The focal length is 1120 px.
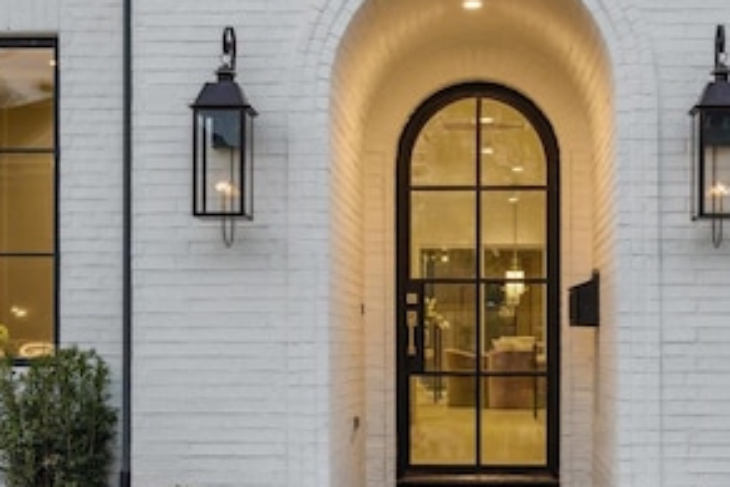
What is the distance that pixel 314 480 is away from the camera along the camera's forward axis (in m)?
6.59

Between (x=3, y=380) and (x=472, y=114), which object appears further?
(x=472, y=114)

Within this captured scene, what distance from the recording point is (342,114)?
734 centimetres

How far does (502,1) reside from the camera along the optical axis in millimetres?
7552

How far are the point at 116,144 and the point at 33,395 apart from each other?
175cm

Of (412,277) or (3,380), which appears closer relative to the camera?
(3,380)

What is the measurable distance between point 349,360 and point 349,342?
0.40ft

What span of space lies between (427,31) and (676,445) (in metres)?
3.49

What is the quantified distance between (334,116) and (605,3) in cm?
177

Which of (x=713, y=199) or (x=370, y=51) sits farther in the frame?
(x=370, y=51)

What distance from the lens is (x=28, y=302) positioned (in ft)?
25.9

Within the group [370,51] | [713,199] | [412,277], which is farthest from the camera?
[412,277]

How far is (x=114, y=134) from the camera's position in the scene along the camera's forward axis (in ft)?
25.4

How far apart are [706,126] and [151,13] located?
10.9 ft

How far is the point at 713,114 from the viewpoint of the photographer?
628 cm

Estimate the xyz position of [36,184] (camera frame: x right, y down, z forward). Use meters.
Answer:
(-2.22, -0.39, 7.95)

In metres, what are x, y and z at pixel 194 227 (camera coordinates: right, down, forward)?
(-1.00, -0.09, 6.81)

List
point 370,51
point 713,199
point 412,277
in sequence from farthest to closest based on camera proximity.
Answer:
point 412,277
point 370,51
point 713,199

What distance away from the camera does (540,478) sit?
860 centimetres

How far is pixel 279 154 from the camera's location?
680cm

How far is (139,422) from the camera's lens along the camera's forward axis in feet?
22.0

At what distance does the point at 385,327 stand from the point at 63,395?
2.61 metres

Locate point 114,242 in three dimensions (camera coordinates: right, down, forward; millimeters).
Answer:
(-1656, 1, 7696)
